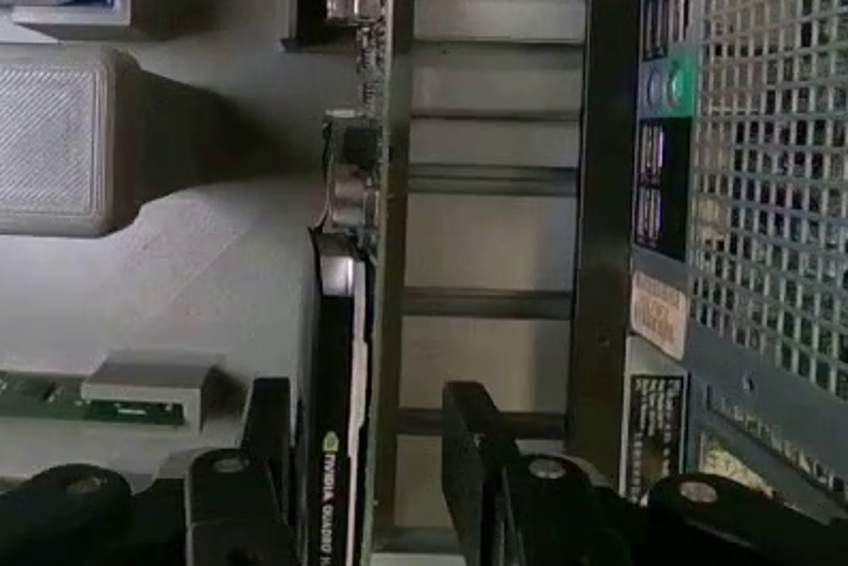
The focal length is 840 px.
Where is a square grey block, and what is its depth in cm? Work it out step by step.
Position in the image: (35, 142)
Edges: (79, 43), (79, 238)
Size in pixels = 238 - 43 = 195 px
Real size ≈ 2.9 cm
Depth = focal length × real size / size in pixels = 840 × 2.9 / 195 = 12.5 cm
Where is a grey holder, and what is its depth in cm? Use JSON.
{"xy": [210, 191], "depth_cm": 26.5}
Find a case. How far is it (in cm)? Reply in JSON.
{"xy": [817, 82], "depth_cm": 15.4}
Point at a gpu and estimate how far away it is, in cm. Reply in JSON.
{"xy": [342, 274], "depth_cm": 19.1}
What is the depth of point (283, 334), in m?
0.266
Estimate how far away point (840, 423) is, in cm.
14.3
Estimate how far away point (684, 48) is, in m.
0.214
